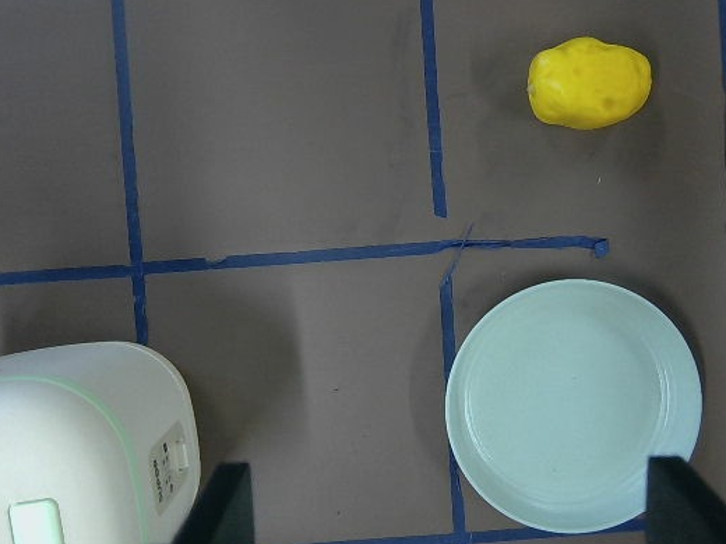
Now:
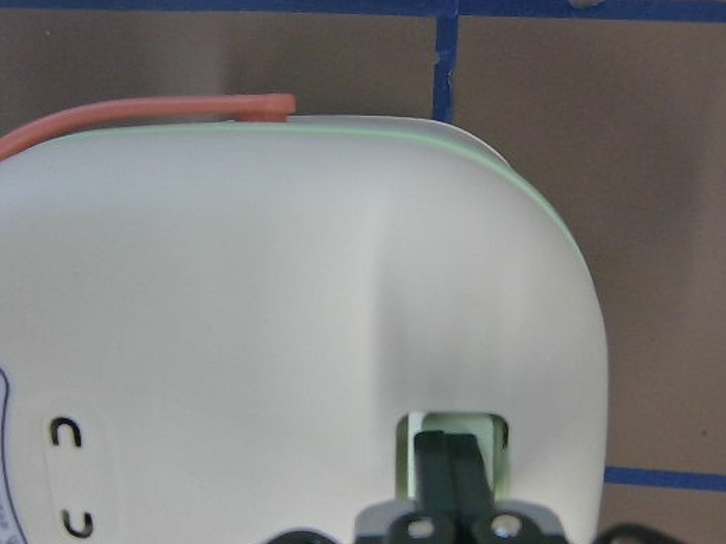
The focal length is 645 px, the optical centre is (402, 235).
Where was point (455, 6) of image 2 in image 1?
[141, 269]
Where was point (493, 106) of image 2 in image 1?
[172, 324]
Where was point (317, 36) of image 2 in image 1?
[61, 295]
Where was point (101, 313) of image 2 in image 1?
out of view
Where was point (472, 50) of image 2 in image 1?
[154, 293]
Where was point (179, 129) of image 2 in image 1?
out of view
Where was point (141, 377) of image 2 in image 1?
out of view
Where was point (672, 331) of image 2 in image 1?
[304, 448]
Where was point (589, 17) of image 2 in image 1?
[219, 268]
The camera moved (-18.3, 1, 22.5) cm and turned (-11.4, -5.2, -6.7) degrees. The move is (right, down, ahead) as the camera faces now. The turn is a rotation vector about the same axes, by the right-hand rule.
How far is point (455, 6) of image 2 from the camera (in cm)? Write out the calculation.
In image 1: (141, 269)
Lens distortion: small
Corrected for the turn = (141, 269) rotated by (11.4, 5.2, 6.7) degrees = (209, 114)
Parallax in x = 209 − 455 = -246 px
Pixels from centre = 209 − 402 = -193 px
Depth = (focal length × move right − pixels from centre × move ahead) / parallax = (645 × (-18.3) − (-193) × 22.5) / (-246) = (-11803.5 − (-4342.5)) / (-246) = -7461 / (-246) = 30.3 cm
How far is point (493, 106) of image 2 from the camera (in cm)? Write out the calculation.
In image 1: (172, 324)
Lens distortion: small
Corrected for the turn = (172, 324) rotated by (11.4, 5.2, 6.7) degrees = (236, 171)
Parallax in x = 236 − 493 = -257 px
Pixels from centre = 236 − 402 = -166 px
Depth = (focal length × move right − pixels from centre × move ahead) / parallax = (645 × (-18.3) − (-166) × 22.5) / (-257) = (-11803.5 − (-3735)) / (-257) = -8068.5 / (-257) = 31.4 cm
